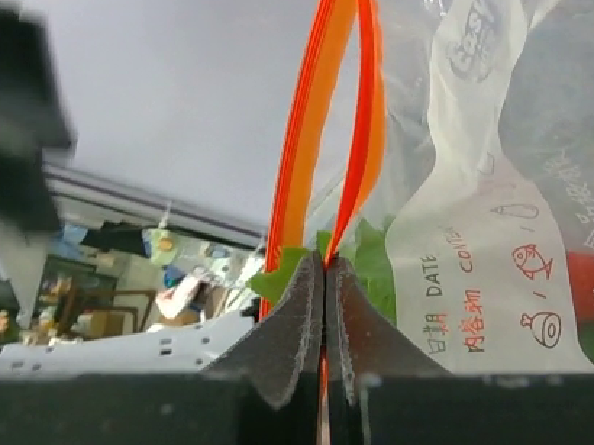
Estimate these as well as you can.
[INFO] range to the point at [307, 328]: 10 cm.
[INFO] range to the point at [189, 313]: 162 cm.
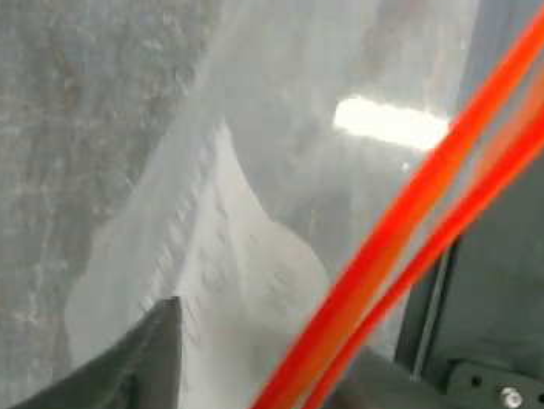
[INFO] range to the point at [187, 161]: 35 cm.
[INFO] range to the point at [231, 50]: 35 cm.
